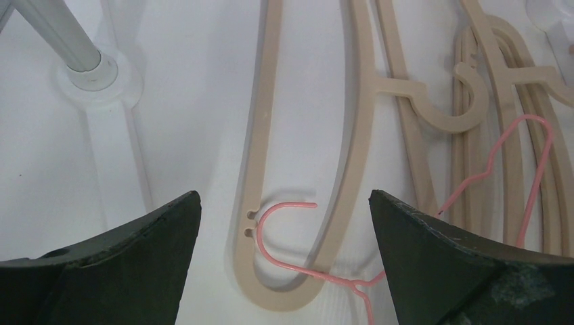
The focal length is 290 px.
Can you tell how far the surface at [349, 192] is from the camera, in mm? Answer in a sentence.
The photo places the surface at [349, 192] at a depth of 268 mm.

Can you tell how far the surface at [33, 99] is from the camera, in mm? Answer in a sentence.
The photo places the surface at [33, 99] at a depth of 257 mm.

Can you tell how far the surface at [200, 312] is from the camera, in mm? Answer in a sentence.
The photo places the surface at [200, 312] at a depth of 231 mm.

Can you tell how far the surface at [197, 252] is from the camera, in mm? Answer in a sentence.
The photo places the surface at [197, 252] at a depth of 242 mm.

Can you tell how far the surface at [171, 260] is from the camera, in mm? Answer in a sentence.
The photo places the surface at [171, 260] at a depth of 112 mm.

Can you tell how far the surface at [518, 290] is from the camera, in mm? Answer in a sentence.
The photo places the surface at [518, 290] at a depth of 55 mm.

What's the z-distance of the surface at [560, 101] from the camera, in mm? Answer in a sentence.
The camera is separated from the surface at [560, 101] by 316 mm.

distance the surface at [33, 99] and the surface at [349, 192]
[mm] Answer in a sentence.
Measured in 3D, the distance from the surface at [33, 99] to the surface at [349, 192] is 296 mm.

